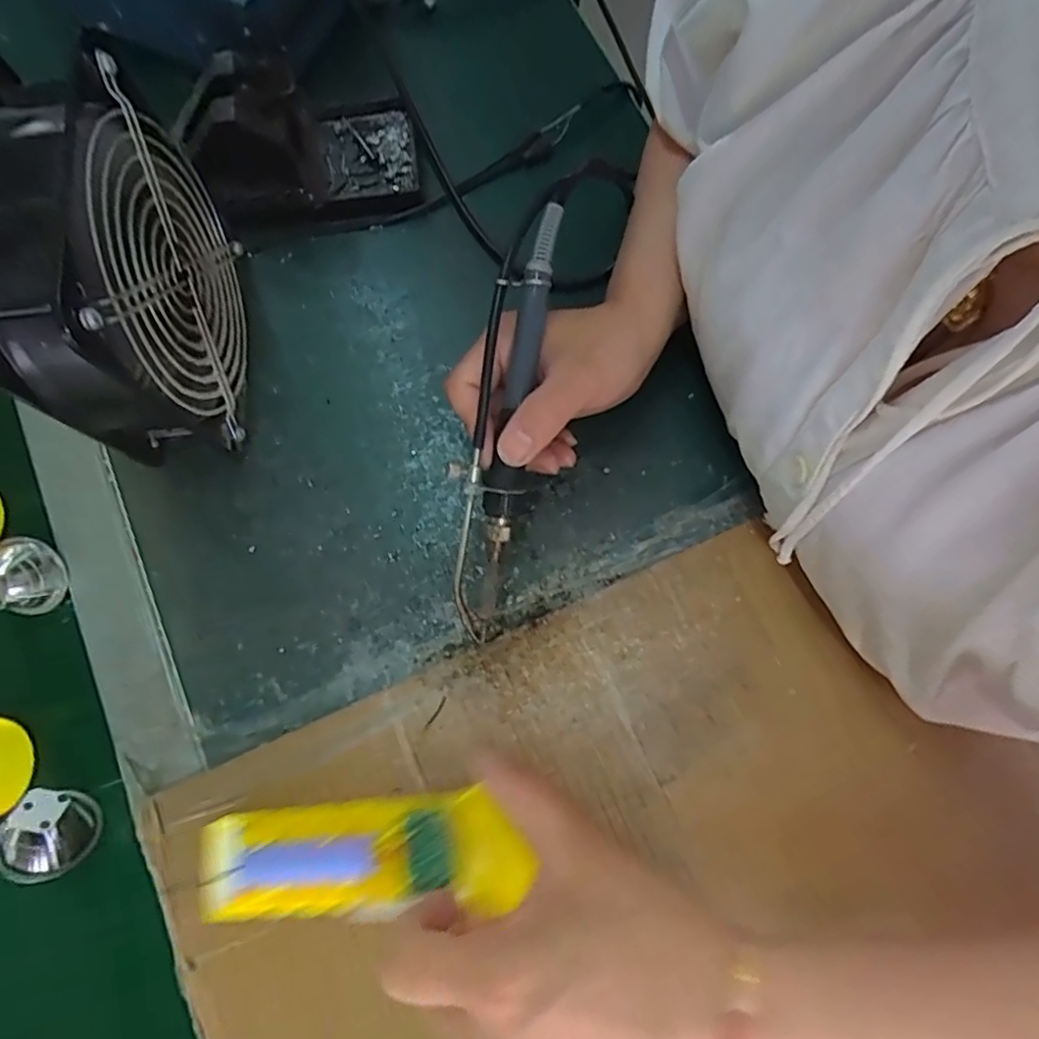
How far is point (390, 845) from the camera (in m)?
0.270
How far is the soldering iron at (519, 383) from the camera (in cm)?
30.1
